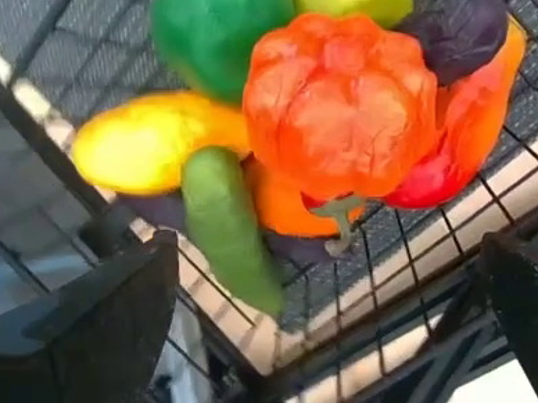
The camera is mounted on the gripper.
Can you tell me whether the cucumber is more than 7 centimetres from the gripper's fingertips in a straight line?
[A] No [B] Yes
B

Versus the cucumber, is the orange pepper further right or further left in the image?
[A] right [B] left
A

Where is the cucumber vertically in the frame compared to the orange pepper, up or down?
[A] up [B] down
B

